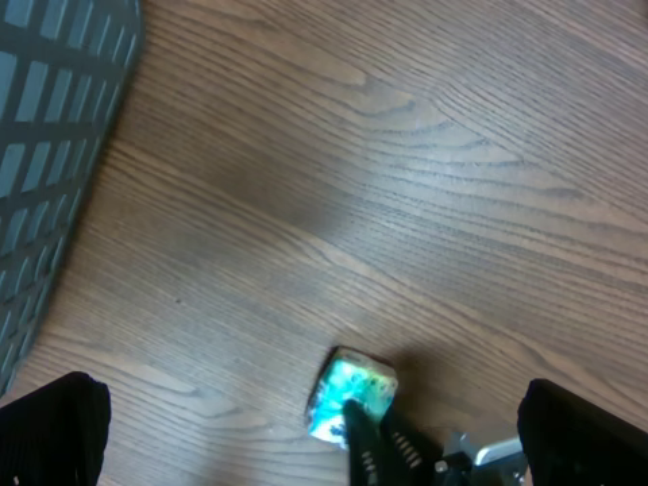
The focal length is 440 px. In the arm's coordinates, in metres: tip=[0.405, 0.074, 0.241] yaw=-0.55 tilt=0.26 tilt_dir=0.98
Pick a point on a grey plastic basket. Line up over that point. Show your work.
Grey plastic basket: at (3, 72)
Spot straight below the gripper: (306, 224)
Offset right in the picture: about -0.113 m
Offset up in the picture: about 0.081 m
Picture right, in the arm's axes = (cos(yaw), sin(yaw)) = (cos(-0.55), sin(-0.55)) = (0.853, -0.523)
Picture up, in the arm's axes = (-sin(yaw), cos(yaw)) = (0.523, 0.853)
Move = offset right * picture right + offset up * picture up = -0.113 * (0.853, -0.523) + 0.081 * (0.523, 0.853) = (-0.054, 0.128) m
Goal = tip + move = (0.405, 0.074) + (-0.054, 0.128) = (0.351, 0.202) m
Length of the move = sqrt((-0.054)^2 + 0.128^2) = 0.139 m
Lined up before the move (within 0.02 m)? 0.139 >= 0.02, so no
